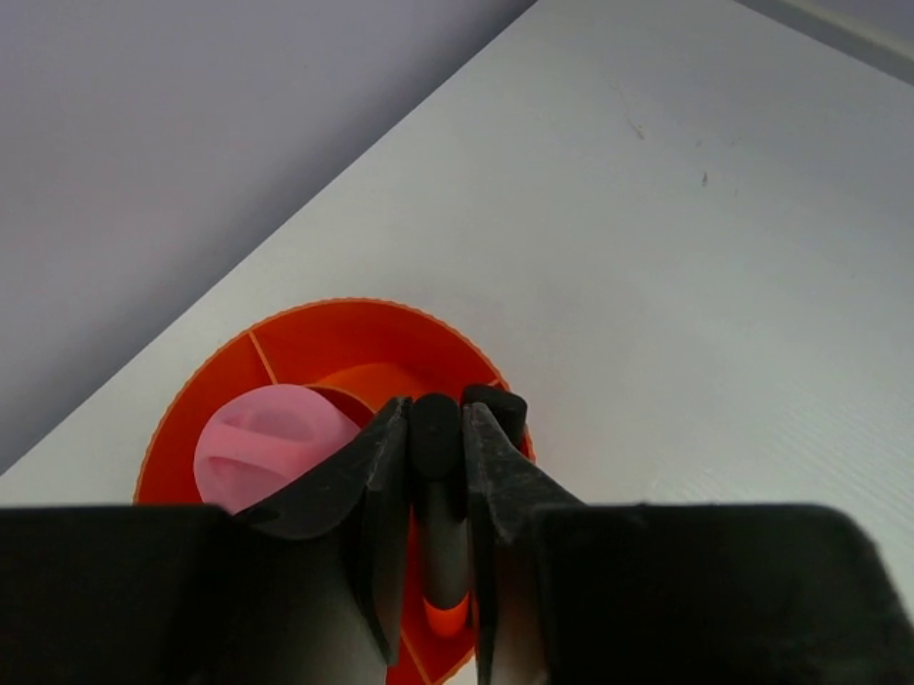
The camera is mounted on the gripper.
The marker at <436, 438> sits 3.3 centimetres from the gripper's fingertips.
